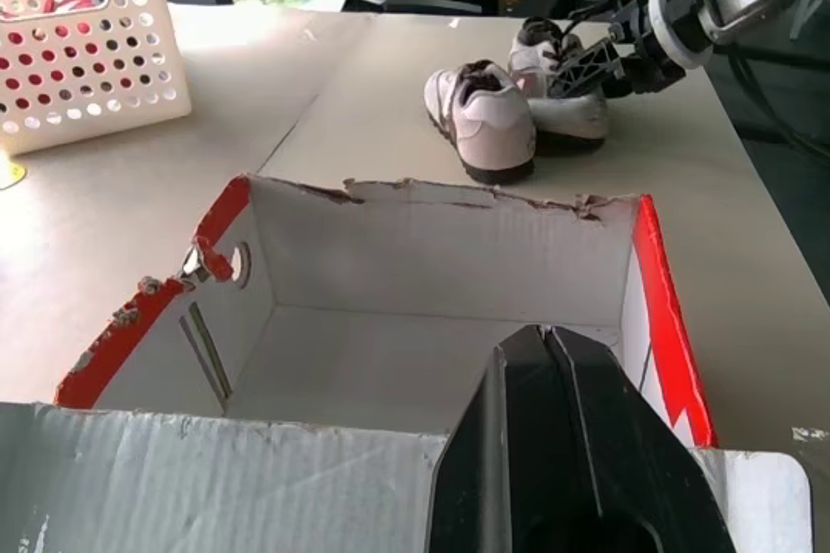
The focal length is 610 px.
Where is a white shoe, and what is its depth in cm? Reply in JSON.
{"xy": [474, 104], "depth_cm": 38.7}
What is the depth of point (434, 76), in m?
0.445
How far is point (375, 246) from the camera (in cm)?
28.7
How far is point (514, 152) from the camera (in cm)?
40.1
